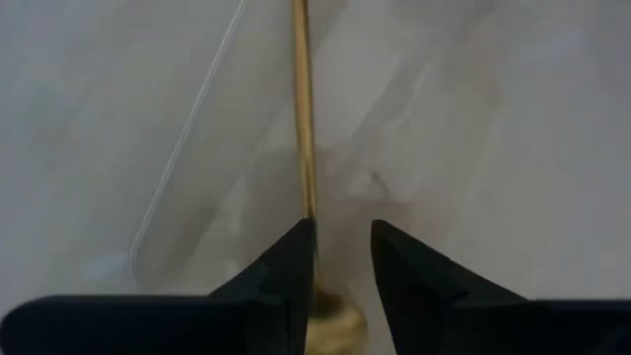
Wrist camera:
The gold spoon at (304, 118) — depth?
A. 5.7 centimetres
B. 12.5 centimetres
B
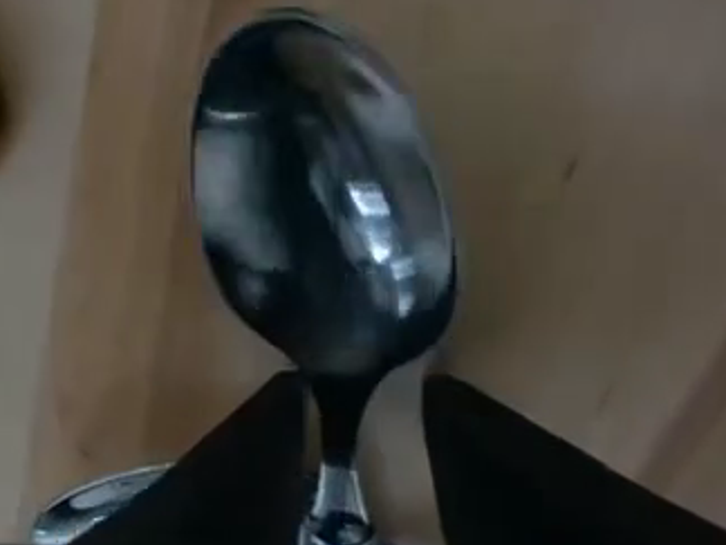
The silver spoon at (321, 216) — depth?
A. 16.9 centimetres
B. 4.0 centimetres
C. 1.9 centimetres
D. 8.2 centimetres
D
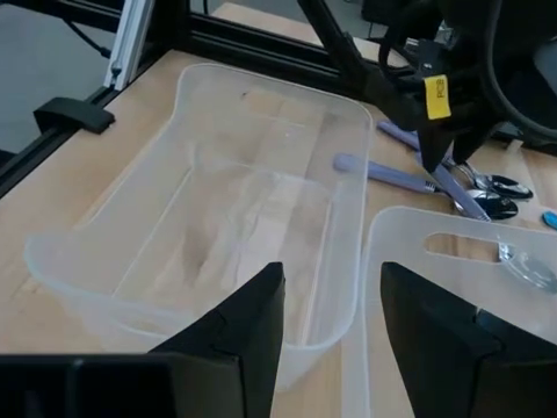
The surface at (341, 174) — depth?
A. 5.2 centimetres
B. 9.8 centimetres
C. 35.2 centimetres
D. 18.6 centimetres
C
